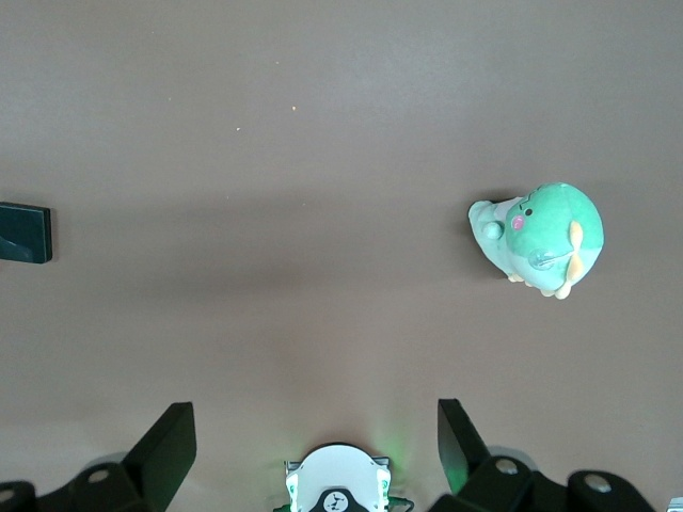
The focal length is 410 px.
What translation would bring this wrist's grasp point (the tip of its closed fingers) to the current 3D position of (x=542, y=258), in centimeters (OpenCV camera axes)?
(22.9, -5.9, 28.9)

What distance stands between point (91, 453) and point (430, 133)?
2.599 ft

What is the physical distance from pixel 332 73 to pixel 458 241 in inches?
11.82

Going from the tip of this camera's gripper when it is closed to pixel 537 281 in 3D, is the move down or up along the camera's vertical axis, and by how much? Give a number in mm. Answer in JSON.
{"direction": "up", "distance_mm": 33}

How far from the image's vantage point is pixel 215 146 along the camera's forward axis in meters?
0.576

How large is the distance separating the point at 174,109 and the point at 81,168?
6.36 inches

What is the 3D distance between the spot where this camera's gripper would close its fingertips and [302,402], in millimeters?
575

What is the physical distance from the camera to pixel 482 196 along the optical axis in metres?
0.603

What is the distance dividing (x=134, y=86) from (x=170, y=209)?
17.0cm

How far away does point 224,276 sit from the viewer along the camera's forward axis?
634mm

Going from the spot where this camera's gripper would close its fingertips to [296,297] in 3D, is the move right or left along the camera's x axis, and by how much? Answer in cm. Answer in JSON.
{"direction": "left", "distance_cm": 6.4}

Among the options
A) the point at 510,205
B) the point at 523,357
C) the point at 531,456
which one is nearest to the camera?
the point at 510,205

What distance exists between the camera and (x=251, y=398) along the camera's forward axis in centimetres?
69.9

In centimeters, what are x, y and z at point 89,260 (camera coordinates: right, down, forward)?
(-38.8, 0.5, 62.3)

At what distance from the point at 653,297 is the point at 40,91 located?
955 mm

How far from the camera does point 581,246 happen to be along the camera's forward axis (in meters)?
0.437

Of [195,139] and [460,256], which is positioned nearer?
[195,139]

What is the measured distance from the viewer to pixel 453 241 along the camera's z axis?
0.622m

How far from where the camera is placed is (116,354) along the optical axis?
672 mm

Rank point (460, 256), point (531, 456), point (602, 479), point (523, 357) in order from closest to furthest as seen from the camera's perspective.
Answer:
point (602, 479), point (460, 256), point (523, 357), point (531, 456)

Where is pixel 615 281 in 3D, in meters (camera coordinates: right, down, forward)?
(0.427, 0.037, 0.645)

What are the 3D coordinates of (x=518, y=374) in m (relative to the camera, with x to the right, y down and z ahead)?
(0.294, 0.198, 0.693)

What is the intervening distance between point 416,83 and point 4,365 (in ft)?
2.578

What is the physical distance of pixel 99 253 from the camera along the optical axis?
620mm

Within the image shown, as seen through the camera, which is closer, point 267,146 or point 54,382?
point 267,146

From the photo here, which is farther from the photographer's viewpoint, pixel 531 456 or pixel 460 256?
pixel 531 456

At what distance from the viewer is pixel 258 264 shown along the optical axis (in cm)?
62.9
